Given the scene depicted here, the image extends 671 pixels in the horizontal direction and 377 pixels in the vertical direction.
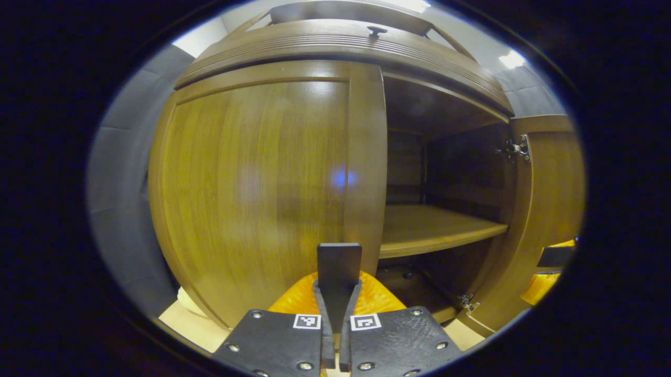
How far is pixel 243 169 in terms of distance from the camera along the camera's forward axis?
0.391 feet

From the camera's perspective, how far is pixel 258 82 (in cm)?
11.1

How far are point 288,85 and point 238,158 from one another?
8.3cm

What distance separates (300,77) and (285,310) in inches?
7.63

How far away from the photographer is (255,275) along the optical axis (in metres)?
0.127

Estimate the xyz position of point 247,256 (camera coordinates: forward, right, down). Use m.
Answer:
(0.125, -0.077, 0.067)

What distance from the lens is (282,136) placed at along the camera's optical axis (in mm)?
119

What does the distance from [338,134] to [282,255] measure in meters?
0.120

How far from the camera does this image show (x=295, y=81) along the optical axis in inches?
4.49

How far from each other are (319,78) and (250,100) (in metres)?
0.064

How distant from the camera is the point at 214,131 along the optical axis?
11.4cm

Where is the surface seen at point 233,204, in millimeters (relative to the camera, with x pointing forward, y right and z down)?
(121, -83, 13)

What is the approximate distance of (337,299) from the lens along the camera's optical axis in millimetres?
86

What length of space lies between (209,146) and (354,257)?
15.7cm

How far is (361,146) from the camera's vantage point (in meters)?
0.122

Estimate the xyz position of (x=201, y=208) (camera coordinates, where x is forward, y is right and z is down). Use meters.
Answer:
(0.119, -0.123, 0.019)

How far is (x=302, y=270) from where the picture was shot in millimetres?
128

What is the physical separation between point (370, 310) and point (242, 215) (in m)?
0.121
